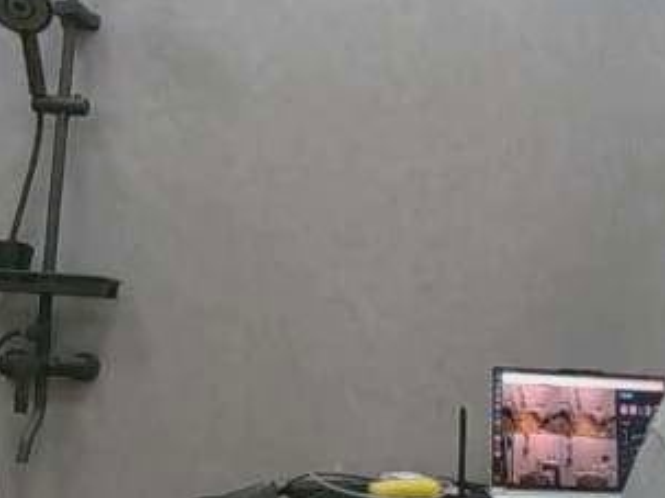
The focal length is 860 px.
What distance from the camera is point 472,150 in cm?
174.9

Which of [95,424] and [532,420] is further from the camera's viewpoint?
[95,424]

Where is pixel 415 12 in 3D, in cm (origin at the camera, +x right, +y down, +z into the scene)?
(17.6, -48.4, 178.8)

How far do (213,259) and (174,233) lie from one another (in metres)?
0.095

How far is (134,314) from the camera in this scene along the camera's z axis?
5.817 ft

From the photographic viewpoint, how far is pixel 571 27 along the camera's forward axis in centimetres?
175.7

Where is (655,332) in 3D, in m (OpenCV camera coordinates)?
(0.654, 0.168, 1.676)

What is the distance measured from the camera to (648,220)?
1702 millimetres

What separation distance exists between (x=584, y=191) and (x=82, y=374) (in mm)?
1060

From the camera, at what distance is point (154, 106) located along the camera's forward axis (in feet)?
5.950

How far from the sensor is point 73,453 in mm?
1754

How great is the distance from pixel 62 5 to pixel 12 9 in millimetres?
107

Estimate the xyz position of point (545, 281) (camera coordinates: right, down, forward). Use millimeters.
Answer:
(433, 66, 1708)

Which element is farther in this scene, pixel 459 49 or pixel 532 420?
pixel 459 49

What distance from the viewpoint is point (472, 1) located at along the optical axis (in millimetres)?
1780

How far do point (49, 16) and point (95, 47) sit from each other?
0.575 ft

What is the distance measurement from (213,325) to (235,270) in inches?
4.64

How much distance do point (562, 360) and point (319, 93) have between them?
733mm

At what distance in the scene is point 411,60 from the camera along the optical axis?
1779 mm

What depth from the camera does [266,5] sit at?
1815mm
